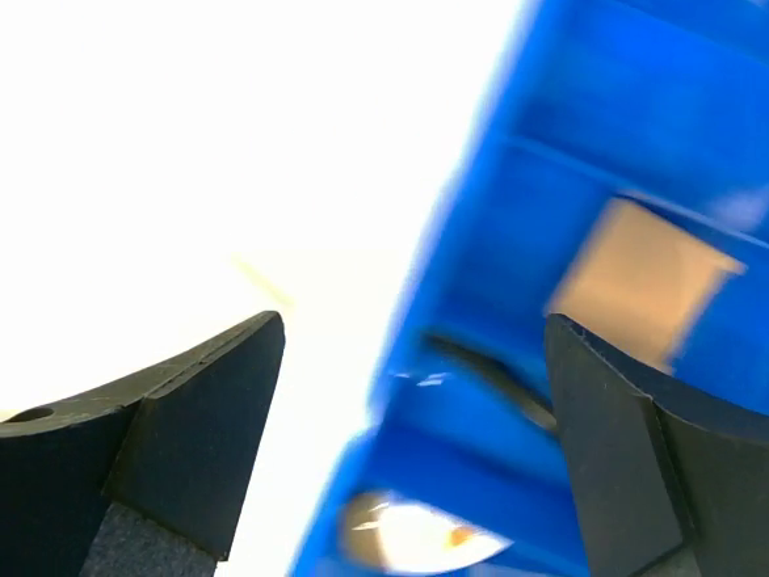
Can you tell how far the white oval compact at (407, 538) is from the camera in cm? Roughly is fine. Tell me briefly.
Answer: In this image, the depth of the white oval compact at (407, 538) is roughly 27 cm.
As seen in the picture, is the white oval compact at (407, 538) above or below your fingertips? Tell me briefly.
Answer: The white oval compact at (407, 538) appears below the fingertips in the picture.
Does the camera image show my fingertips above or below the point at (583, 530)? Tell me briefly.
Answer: The fingertips appear above the point at (583, 530) in the camera image.
